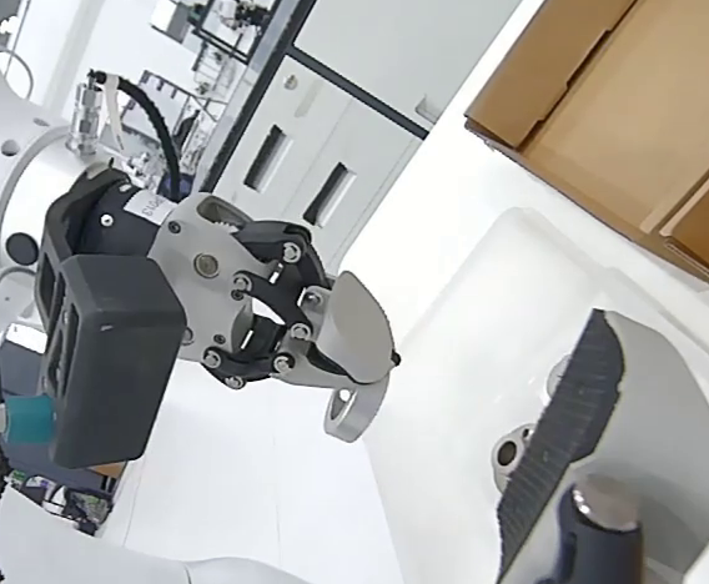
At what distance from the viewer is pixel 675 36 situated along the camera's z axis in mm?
511

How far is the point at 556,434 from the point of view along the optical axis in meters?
0.093

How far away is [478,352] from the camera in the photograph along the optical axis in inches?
18.47

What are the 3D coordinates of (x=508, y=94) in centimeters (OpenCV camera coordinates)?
(14.3, -19.1, 60.8)

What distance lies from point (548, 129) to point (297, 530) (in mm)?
2023

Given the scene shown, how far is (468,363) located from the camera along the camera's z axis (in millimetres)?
472

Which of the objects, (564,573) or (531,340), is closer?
(564,573)

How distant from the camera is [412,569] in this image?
0.349m

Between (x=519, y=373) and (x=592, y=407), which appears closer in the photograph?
(x=592, y=407)

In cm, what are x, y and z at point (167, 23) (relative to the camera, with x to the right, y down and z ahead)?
(-180.5, -252.0, 559.2)

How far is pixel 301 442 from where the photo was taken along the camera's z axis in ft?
8.549

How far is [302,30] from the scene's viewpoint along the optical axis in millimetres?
953

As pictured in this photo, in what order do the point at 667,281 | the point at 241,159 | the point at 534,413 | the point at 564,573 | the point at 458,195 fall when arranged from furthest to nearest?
the point at 241,159, the point at 458,195, the point at 534,413, the point at 667,281, the point at 564,573

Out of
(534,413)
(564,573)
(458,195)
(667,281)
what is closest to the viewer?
(564,573)

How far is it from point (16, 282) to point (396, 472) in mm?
277

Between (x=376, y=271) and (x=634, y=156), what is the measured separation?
1.336ft

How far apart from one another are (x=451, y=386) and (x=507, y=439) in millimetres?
66

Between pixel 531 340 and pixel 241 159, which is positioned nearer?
pixel 531 340

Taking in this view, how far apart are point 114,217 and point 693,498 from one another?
9.25 inches

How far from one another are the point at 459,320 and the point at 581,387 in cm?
35.4

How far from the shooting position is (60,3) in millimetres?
5726

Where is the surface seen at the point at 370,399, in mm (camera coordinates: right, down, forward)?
(4, 50, 273)

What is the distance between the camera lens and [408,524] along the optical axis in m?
0.378
